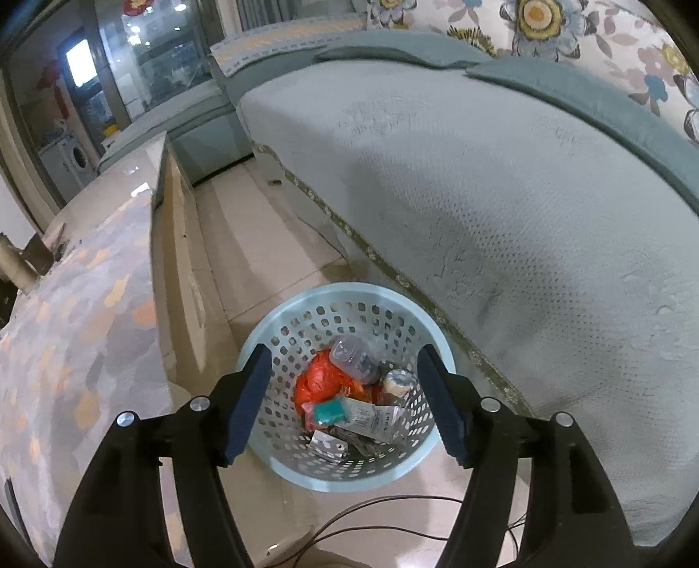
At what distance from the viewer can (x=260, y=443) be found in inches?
10.04

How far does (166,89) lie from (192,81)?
24.2 cm

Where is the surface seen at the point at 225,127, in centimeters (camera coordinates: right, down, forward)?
(-54.4, -69.0, 97.2)

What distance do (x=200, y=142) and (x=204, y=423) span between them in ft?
4.19

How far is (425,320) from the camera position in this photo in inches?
12.80

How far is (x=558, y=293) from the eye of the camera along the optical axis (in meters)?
0.18

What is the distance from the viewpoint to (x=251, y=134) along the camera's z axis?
85.0cm

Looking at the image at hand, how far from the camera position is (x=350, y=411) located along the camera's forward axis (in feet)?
1.26

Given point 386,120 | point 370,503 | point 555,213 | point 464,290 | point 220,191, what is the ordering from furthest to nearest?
point 220,191 > point 370,503 > point 386,120 > point 464,290 > point 555,213

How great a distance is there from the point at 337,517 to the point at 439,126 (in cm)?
64.9

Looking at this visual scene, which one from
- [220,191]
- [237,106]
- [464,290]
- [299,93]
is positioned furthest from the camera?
[220,191]

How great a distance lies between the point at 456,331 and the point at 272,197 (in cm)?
83.2

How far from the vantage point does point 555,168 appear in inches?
8.63

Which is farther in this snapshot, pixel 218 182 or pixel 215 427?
pixel 218 182

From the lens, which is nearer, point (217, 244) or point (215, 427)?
point (215, 427)

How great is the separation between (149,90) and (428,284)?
8.403ft

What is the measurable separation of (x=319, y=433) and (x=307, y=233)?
1.927 feet

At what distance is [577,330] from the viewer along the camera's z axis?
0.17 m

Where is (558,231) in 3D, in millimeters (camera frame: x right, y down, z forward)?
(183, -46, 185)

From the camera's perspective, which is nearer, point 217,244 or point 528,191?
point 528,191

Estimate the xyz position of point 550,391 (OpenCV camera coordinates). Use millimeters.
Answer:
(222, 118, 225)

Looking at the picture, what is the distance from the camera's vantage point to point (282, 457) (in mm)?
259

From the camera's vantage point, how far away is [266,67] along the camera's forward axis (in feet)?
2.41
